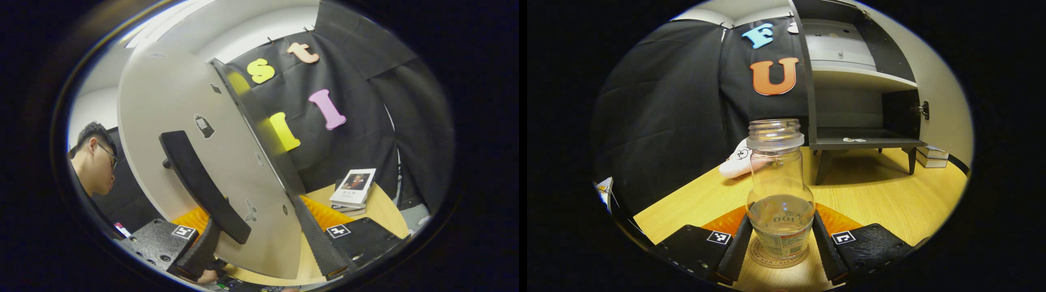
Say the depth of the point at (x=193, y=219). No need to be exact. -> 3 inches
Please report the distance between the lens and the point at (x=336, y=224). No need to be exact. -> 3 inches
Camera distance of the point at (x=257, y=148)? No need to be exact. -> 15 inches
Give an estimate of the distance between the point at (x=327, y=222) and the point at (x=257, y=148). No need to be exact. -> 13 inches
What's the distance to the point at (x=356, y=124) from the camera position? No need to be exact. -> 28 inches
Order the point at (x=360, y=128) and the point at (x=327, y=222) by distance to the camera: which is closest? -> the point at (x=327, y=222)
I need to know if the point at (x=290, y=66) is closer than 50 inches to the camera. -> yes
